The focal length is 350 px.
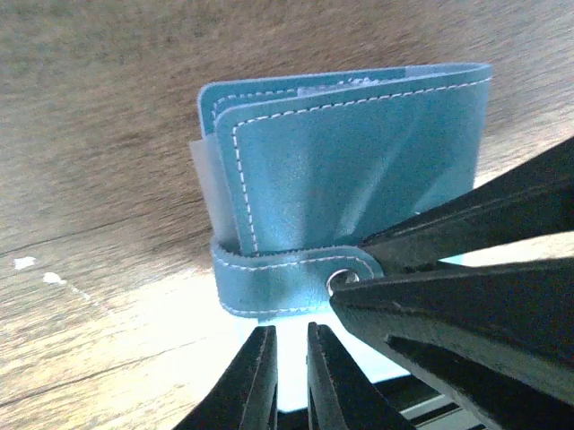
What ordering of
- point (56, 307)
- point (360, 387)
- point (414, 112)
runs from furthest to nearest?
1. point (56, 307)
2. point (414, 112)
3. point (360, 387)

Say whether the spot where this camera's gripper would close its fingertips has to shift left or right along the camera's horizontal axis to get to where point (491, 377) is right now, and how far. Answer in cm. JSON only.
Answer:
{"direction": "right", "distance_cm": 4.2}

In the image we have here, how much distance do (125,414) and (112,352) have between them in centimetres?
3.2

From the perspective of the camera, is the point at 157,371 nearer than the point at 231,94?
No

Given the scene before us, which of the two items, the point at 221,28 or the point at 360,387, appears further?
the point at 221,28

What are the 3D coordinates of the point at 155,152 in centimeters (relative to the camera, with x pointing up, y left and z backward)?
(1.8, 3.7, -9.5)

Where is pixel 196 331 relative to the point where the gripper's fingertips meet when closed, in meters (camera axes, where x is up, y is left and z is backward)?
(-0.006, 0.034, -0.029)

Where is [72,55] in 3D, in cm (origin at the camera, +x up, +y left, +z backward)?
(3.8, 5.1, -8.2)

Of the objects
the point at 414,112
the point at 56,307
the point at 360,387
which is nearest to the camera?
the point at 360,387

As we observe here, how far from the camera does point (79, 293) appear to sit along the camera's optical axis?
4.23 inches

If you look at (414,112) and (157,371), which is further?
(157,371)

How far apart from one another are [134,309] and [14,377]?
46 millimetres

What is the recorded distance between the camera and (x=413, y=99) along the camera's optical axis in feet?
0.278

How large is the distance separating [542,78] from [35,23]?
144 mm

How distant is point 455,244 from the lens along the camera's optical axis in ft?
0.248

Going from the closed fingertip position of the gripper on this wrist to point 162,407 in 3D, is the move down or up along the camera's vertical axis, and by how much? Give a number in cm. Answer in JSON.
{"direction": "down", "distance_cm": 3.9}

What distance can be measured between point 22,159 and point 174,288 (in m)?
0.055

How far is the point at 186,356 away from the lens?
12.8 centimetres

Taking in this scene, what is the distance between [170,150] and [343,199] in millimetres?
49

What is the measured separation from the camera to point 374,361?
124mm

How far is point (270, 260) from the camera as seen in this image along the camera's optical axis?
0.308ft

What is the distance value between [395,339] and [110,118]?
0.292 ft

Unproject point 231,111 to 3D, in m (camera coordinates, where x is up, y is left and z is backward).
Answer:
(0.023, 0.013, -0.077)

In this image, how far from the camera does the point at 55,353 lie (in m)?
0.115

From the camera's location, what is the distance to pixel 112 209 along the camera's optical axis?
99mm

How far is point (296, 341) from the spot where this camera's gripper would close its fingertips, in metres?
0.015

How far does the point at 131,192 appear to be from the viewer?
98mm
